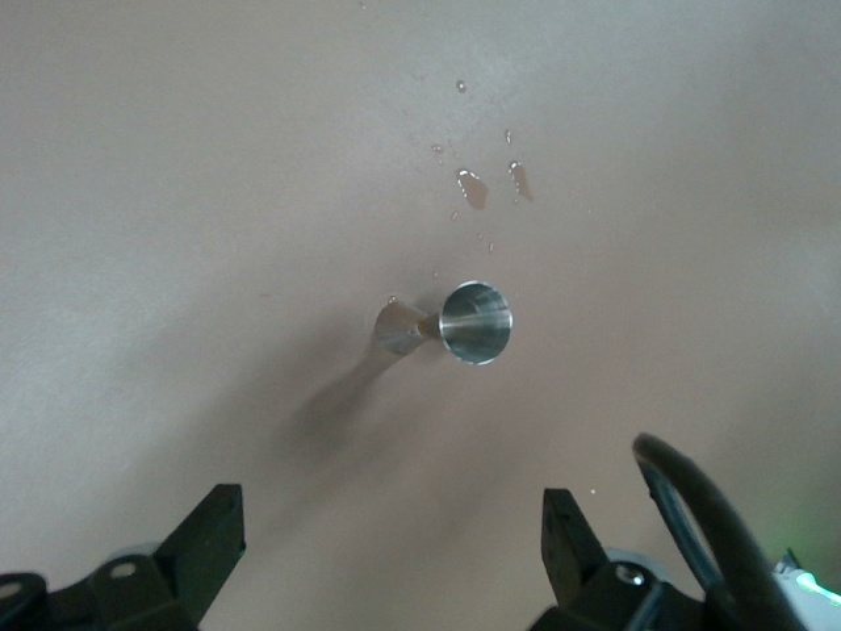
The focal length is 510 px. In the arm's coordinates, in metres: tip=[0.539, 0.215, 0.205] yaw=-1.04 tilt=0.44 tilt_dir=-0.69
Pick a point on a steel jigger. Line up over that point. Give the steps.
Steel jigger: at (454, 324)
Spot straight below the gripper: (289, 427)
Gap right in the image ≈ 0.084 m
Gap up in the image ≈ 0.069 m
Image right, in the arm's axes = (cos(yaw), sin(yaw)) = (cos(-1.04), sin(-1.04)) = (0.506, -0.862)
Image up, in the arm's axes = (-sin(yaw), cos(yaw)) = (0.862, 0.506)
Move = gap right × image right + gap up × image up = 0.084 × (0.506, -0.862) + 0.069 × (0.862, 0.506) = (0.102, -0.037) m
Target = tip + move = (0.539, 0.215) + (0.102, -0.037) = (0.641, 0.178) m
Distance to move = √(0.102² + (-0.037)²) = 0.109 m
Lined up before the move (within 0.02 m)? 0.109 ≥ 0.02, so no
